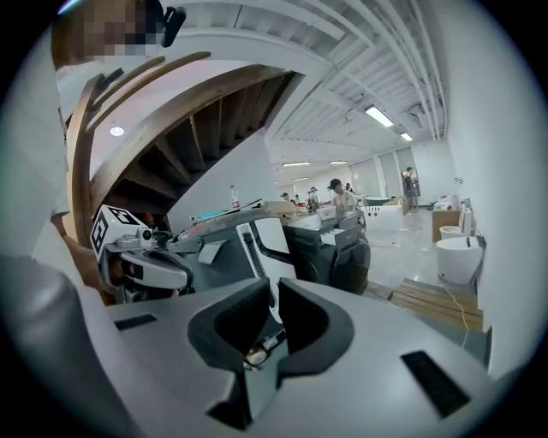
The camera is separated from point [185, 195] by 1.58 metres.
Point [255, 109] and point [185, 195] sit about 1.50 metres from each other.
Point [254, 115] and point [176, 154] are 1.15 metres apart.
When point [384, 215] and point [294, 149] are compared by distance to the camera, the closer is point [384, 215].
The distance from the camera to point [295, 98] exceeds that to point [176, 154] by 0.33 metres.
The camera is separated from point [254, 115] by 1.50 metres.
From where the picture was taken, point [255, 109] is about 1.36 metres away.
